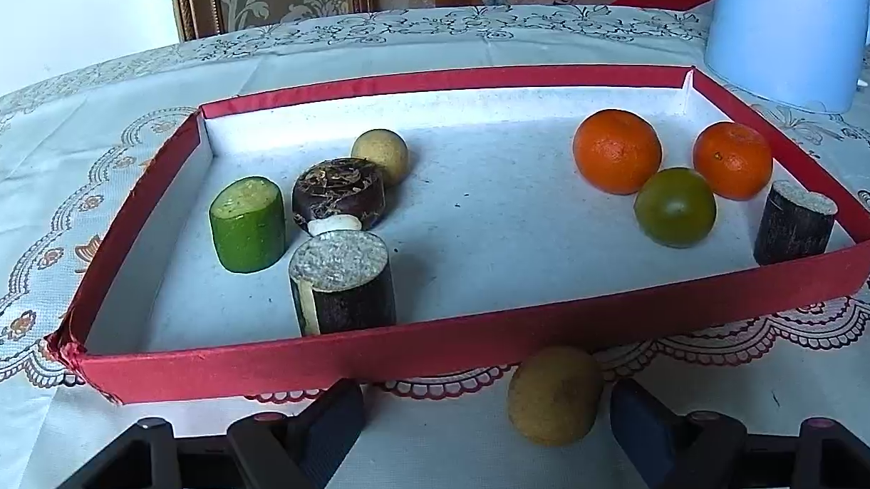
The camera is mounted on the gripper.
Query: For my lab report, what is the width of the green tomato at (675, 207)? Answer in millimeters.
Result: 33 mm
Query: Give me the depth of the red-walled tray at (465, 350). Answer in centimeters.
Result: 16.1 cm
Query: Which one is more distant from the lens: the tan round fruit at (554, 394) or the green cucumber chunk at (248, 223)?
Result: The green cucumber chunk
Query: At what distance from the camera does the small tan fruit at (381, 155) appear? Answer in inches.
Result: 9.7 in
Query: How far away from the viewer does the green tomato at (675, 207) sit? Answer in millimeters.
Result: 206 mm
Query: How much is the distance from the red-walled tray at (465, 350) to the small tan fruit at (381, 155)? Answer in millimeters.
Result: 122 mm
